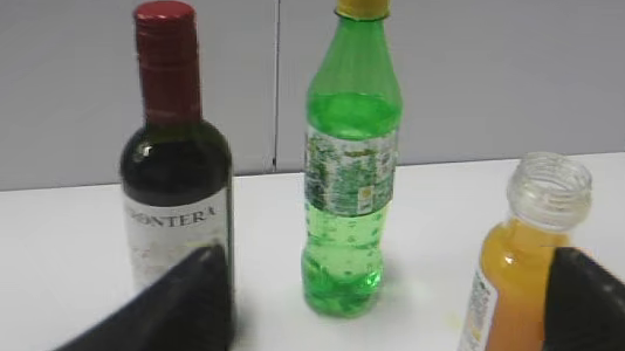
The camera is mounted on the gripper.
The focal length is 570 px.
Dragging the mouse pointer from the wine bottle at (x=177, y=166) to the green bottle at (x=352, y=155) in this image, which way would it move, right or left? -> right
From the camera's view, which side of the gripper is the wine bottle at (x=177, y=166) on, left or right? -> left
